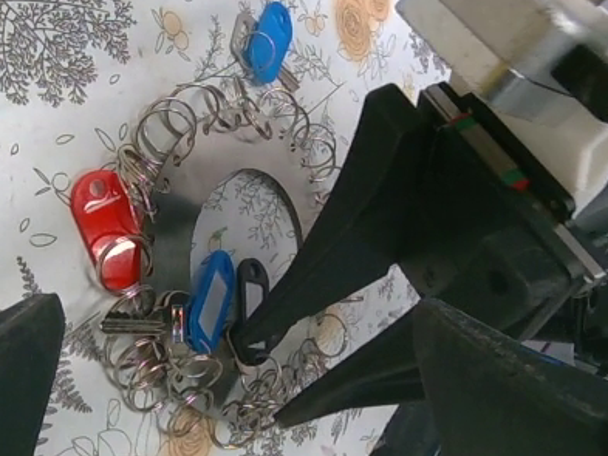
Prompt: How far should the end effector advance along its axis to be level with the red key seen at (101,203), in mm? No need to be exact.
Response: about 64 millimeters

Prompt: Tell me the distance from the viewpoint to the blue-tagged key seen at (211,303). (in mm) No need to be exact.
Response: about 249 millimeters

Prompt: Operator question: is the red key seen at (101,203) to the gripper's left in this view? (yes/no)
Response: yes

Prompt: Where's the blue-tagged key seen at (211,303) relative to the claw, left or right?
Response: left

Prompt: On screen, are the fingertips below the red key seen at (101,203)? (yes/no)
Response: yes

